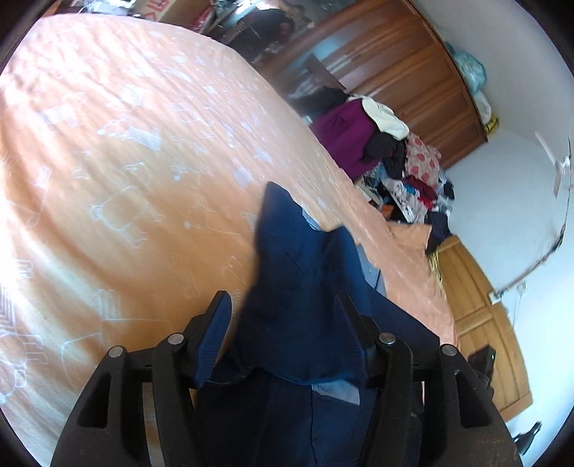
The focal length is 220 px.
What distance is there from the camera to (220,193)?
17.4 cm

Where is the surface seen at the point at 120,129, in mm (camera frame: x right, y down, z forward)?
(-115, -77, 107)

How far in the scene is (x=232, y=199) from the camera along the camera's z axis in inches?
7.22

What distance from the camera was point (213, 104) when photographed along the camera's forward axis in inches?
10.05

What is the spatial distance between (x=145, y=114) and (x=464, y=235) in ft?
6.590

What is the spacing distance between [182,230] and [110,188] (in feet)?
0.171

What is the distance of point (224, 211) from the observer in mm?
167

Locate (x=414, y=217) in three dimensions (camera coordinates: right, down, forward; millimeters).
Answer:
(917, -163, 1396)

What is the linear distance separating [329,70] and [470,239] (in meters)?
1.802

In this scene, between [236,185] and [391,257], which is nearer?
[236,185]

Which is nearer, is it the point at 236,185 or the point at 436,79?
the point at 236,185

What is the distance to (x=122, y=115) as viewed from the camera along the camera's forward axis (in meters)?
0.111

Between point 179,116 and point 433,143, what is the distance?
7.752ft

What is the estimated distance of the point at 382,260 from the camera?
629 millimetres

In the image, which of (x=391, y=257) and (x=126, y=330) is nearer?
(x=126, y=330)

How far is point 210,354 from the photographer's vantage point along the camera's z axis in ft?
0.233

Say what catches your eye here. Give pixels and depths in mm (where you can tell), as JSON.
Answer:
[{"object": "light wooden cabinet", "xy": [477, 323]}, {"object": "brown wardrobe", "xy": [412, 72], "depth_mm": 1326}, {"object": "small navy garment", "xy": [305, 259]}, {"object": "orange printed bedsheet", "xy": [125, 161], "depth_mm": 104}]

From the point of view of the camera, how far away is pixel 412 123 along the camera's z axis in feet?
5.346
